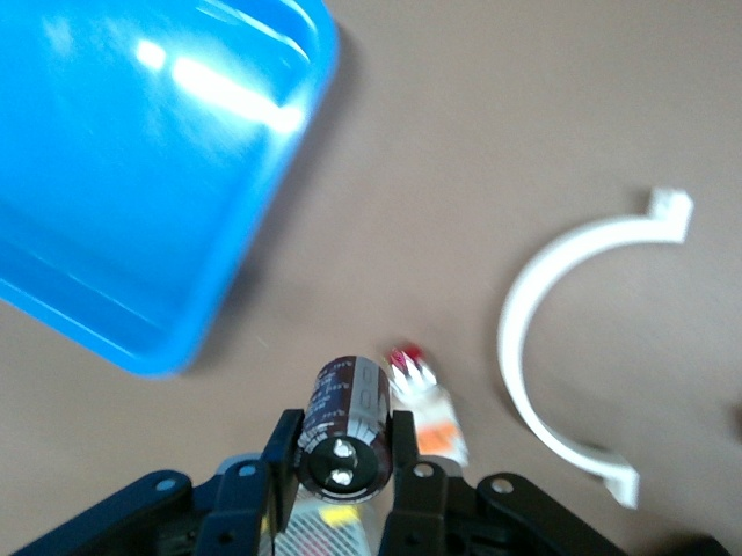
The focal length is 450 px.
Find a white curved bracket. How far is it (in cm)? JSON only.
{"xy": [666, 220], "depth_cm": 25.8}
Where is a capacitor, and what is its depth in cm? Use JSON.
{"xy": [343, 454], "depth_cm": 13.3}
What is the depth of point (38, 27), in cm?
29.7
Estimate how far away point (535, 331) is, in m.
0.295
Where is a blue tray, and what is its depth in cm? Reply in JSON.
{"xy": [155, 116], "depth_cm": 29.8}
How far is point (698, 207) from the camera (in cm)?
27.4
